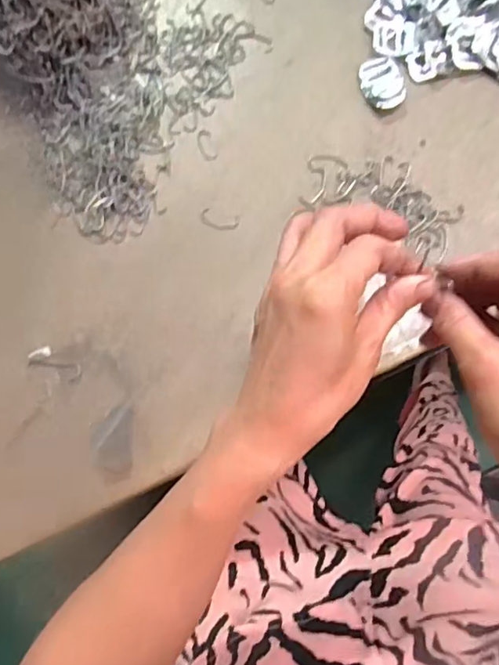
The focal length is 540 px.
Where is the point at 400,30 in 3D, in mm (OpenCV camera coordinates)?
(125, -247, 466)

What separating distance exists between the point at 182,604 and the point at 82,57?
43.9cm

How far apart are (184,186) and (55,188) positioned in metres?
0.11

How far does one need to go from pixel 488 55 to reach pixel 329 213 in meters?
0.28

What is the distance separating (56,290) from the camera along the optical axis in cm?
45.7

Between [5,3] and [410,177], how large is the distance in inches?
13.71

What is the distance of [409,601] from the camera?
0.46 meters

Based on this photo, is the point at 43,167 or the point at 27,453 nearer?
the point at 27,453

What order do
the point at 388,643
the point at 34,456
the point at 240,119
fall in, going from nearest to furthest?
the point at 388,643, the point at 34,456, the point at 240,119

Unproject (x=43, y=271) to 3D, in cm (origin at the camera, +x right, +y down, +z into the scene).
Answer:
(-17.4, -5.0, 46.2)

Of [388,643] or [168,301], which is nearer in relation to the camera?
[388,643]

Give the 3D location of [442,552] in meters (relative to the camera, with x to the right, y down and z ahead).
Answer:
(0.194, 0.222, 0.529)

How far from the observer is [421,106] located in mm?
458

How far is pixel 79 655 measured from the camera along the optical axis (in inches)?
10.51

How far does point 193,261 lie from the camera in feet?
1.49

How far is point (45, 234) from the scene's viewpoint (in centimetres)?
46.7

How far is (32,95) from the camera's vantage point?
1.569 ft

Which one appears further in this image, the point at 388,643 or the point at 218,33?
the point at 218,33

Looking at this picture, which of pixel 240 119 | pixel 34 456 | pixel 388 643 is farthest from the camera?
pixel 240 119

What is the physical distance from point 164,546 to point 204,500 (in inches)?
1.41

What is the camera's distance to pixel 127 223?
0.46 meters

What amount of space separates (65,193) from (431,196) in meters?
0.30

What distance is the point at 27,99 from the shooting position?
1.572 ft
